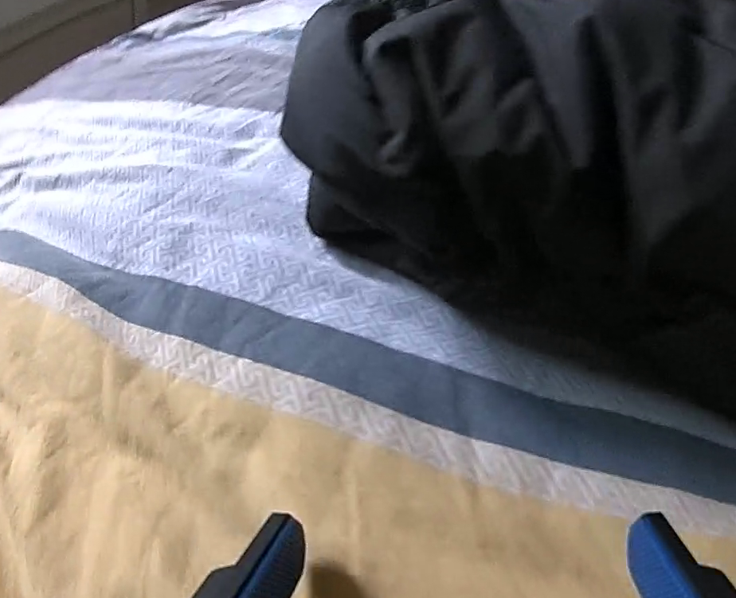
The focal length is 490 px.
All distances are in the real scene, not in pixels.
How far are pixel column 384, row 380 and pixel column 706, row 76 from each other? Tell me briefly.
It's about 15.3 cm.
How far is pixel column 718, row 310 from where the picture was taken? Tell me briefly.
About 12.4 cm.
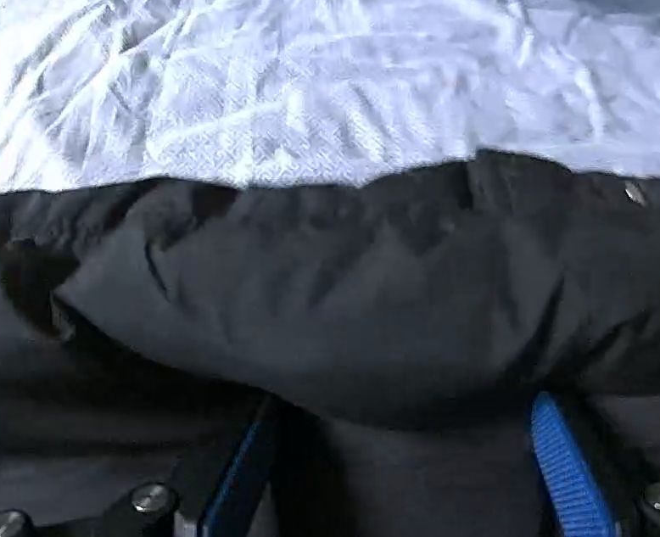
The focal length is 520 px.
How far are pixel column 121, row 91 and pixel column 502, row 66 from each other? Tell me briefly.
It's about 29.0 cm.
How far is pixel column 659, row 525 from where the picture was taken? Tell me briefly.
About 6.1 cm.
